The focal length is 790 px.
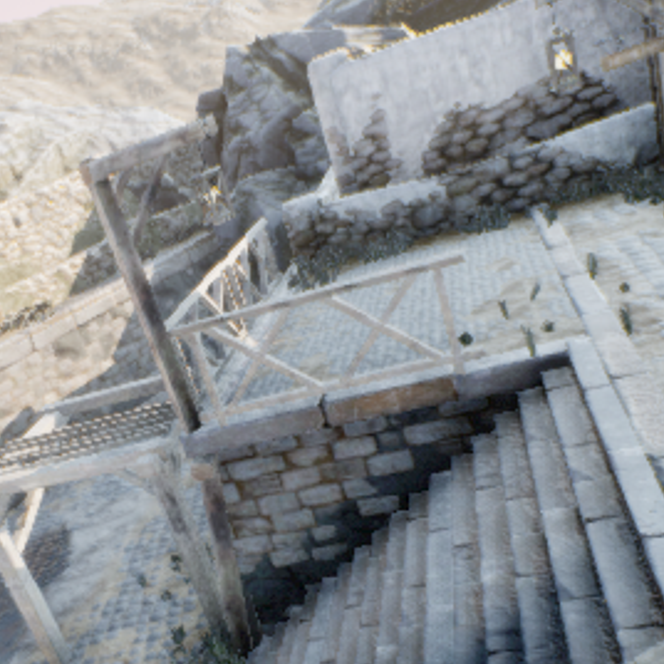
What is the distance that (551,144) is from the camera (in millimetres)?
13691

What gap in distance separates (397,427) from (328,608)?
216cm

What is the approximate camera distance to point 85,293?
21867 millimetres

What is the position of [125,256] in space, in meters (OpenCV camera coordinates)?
(-2.15, -0.73, 8.16)

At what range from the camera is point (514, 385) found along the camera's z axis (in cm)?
811

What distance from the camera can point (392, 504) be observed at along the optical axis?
28.8 ft

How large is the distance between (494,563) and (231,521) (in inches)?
149

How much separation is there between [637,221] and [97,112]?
29813mm

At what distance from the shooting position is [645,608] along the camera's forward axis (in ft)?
14.8

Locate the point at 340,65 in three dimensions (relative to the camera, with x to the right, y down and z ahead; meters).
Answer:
(-0.02, -4.29, 14.64)

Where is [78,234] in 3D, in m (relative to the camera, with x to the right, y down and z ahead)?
(-7.72, -2.83, 23.84)

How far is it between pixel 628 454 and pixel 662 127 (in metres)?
8.27

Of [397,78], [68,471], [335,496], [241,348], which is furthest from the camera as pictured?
[397,78]

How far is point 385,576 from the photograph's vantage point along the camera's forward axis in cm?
764

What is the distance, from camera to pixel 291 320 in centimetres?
1209

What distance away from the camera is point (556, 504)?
20.0 ft

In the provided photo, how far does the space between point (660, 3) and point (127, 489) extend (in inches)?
473

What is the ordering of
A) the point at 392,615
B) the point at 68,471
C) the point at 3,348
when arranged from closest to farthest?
the point at 392,615, the point at 68,471, the point at 3,348

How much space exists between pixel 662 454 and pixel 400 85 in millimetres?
10116

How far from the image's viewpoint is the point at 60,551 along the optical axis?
46.9 feet

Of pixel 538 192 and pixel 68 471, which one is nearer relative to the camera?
pixel 68 471

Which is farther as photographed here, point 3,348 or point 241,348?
point 3,348

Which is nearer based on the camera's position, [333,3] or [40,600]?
[40,600]
